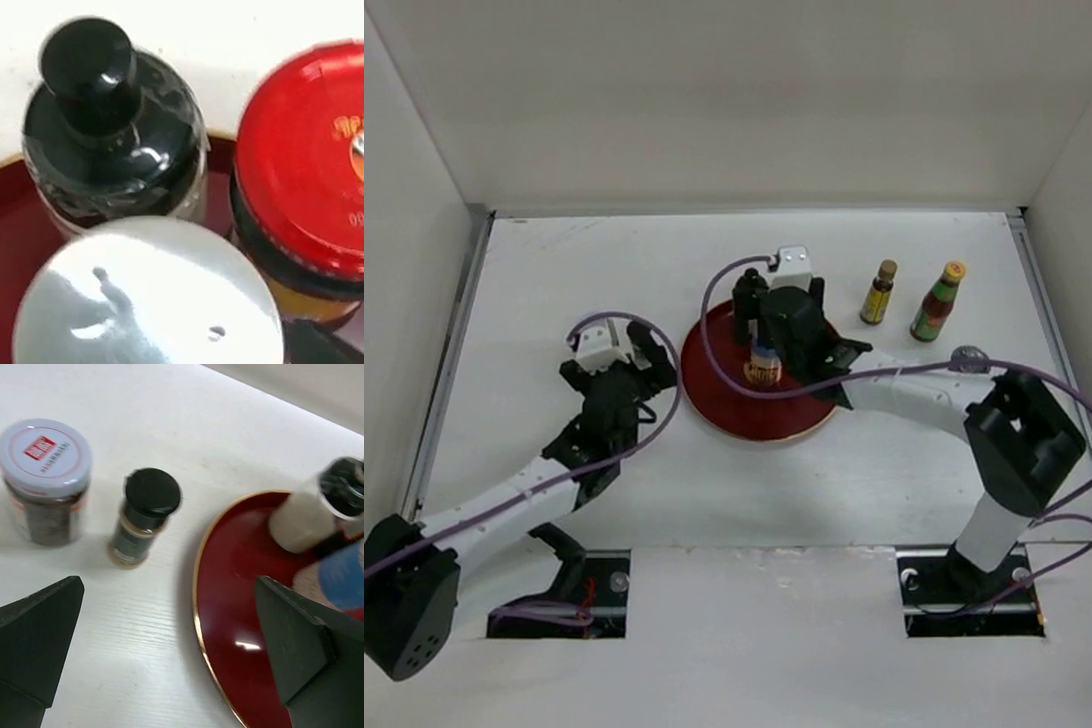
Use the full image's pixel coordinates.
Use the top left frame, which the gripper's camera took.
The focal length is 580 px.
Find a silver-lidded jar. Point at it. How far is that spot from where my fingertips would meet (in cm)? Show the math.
Where the fingertips would meet: at (135, 337), depth ≈ 14.9 cm
Silver-lidded jar: at (148, 331), depth ≈ 12.2 cm
Forward = object depth − fingertip depth = 12.2 − 14.9 = -2.7 cm
Right of the fingertips ≈ 0.4 cm
Down from the fingertips ≈ -0.5 cm
Straight-line distance = √(forward² + right² + down²) = √((-2.7)² + 0.4² + (-0.5)²) = 2.8 cm
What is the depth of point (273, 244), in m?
0.15
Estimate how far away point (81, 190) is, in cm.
17.4
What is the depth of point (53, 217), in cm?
20.6
